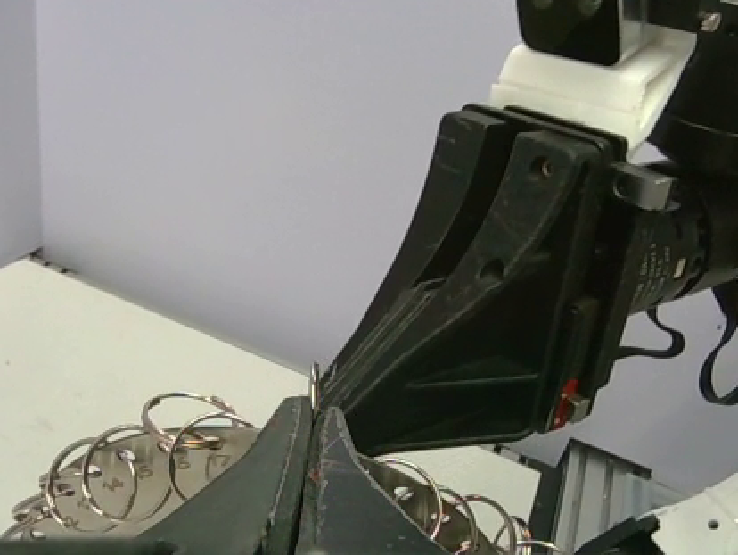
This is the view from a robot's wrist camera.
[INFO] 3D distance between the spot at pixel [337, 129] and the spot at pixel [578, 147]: 57.1 centimeters
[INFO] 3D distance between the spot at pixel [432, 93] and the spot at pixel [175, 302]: 42.7 centimeters
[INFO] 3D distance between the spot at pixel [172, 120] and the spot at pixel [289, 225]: 18.3 centimeters
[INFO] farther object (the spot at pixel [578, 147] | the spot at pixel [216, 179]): the spot at pixel [216, 179]
